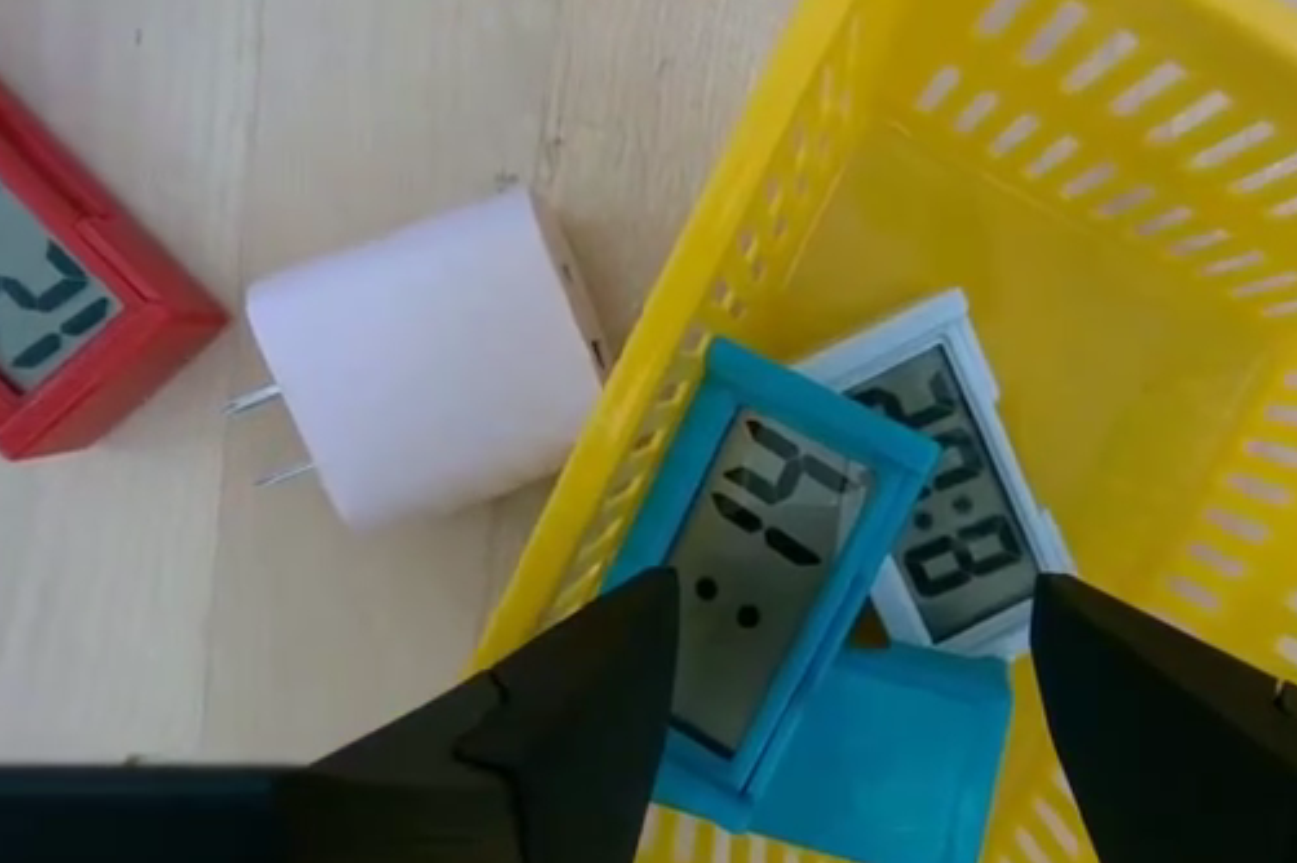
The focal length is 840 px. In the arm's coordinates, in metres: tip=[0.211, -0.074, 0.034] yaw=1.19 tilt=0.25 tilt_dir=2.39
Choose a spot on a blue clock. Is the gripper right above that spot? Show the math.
Blue clock: at (768, 569)
Where the gripper would land: (843, 591)
Offset right in the picture ~ -0.011 m
Offset up in the picture ~ 0.003 m
Picture right, in the arm's axes = (cos(yaw), sin(yaw)) = (cos(1.19), sin(1.19)) = (0.372, 0.928)
Picture up, in the arm's axes = (-sin(yaw), cos(yaw)) = (-0.928, 0.372)
Move = offset right * picture right + offset up * picture up = -0.011 * (0.372, 0.928) + 0.003 * (-0.928, 0.372) = (-0.007, -0.009) m
Target = tip + move = (0.211, -0.074) + (-0.007, -0.009) = (0.204, -0.083) m
Distance to move = sqrt((-0.007)**2 + (-0.009)**2) = 0.011 m
Lined up (within 0.02 m)? 0.011 < 0.02, so yes
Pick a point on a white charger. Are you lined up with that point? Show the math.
White charger: at (419, 350)
Where the gripper would land: (843, 591)
Offset right in the picture ~ -0.059 m
Offset up in the picture ~ 0.034 m
Picture right, in the arm's axes = (cos(yaw), sin(yaw)) = (cos(1.19), sin(1.19)) = (0.372, 0.928)
Picture up, in the arm's axes = (-sin(yaw), cos(yaw)) = (-0.928, 0.372)
Move = offset right * picture right + offset up * picture up = -0.059 * (0.372, 0.928) + 0.034 * (-0.928, 0.372) = (-0.054, -0.042) m
Target = tip + move = (0.211, -0.074) + (-0.054, -0.042) = (0.157, -0.116) m
Distance to move = sqrt((-0.054)**2 + (-0.042)**2) = 0.068 m
Lined up (within 0.02 m)? 0.068 >= 0.02, so no
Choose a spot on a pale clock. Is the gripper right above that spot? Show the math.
Pale clock: at (949, 518)
Where the gripper would land: (843, 591)
Offset right in the picture ~ 0.020 m
Offset up in the picture ~ 0.006 m
Picture right, in the arm's axes = (cos(yaw), sin(yaw)) = (cos(1.19), sin(1.19)) = (0.372, 0.928)
Picture up, in the arm's axes = (-sin(yaw), cos(yaw)) = (-0.928, 0.372)
Move = offset right * picture right + offset up * picture up = 0.020 * (0.372, 0.928) + 0.006 * (-0.928, 0.372) = (0.002, 0.021) m
Target = tip + move = (0.211, -0.074) + (0.002, 0.021) = (0.213, -0.053) m
Distance to move = sqrt(0.002**2 + 0.021**2) = 0.021 m
Lined up (within 0.02 m)? 0.021 >= 0.02, so no
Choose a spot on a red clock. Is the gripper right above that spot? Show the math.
Red clock: at (32, 272)
Where the gripper would land: (843, 591)
Offset right in the picture ~ -0.121 m
Offset up in the picture ~ 0.045 m
Picture right, in the arm's axes = (cos(yaw), sin(yaw)) = (cos(1.19), sin(1.19)) = (0.372, 0.928)
Picture up, in the arm's axes = (-sin(yaw), cos(yaw)) = (-0.928, 0.372)
Move = offset right * picture right + offset up * picture up = -0.121 * (0.372, 0.928) + 0.045 * (-0.928, 0.372) = (-0.087, -0.096) m
Target = tip + move = (0.211, -0.074) + (-0.087, -0.096) = (0.124, -0.170) m
Distance to move = sqrt((-0.087)**2 + (-0.096)**2) = 0.130 m
Lined up (within 0.02 m)? 0.130 >= 0.02, so no
